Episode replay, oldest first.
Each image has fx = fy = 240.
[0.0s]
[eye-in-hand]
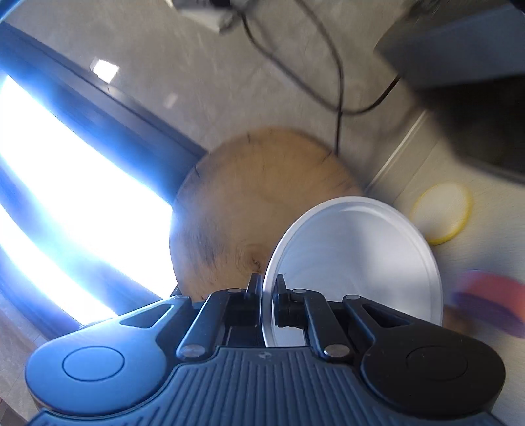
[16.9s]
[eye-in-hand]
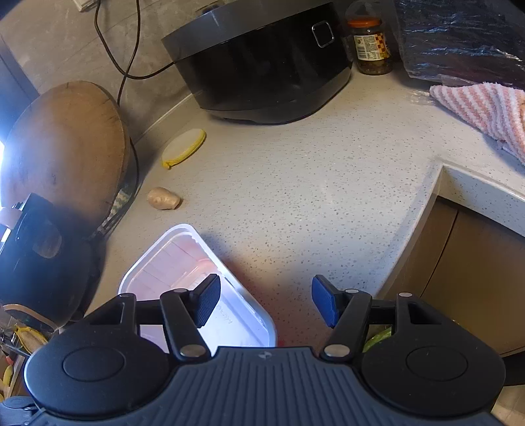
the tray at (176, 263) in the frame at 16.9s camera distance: 254 mm
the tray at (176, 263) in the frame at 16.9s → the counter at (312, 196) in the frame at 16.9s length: 168 mm
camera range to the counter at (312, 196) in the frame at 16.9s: 270 mm
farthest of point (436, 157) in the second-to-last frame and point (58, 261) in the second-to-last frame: point (58, 261) in the second-to-last frame
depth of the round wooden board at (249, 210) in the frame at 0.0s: 358 mm
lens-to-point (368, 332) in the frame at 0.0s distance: 64 mm
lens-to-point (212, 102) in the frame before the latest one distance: 382 mm
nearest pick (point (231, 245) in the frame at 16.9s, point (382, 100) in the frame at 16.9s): point (231, 245) in the frame at 16.9s
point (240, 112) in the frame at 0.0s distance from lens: 388 mm
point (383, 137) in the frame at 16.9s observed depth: 282 mm
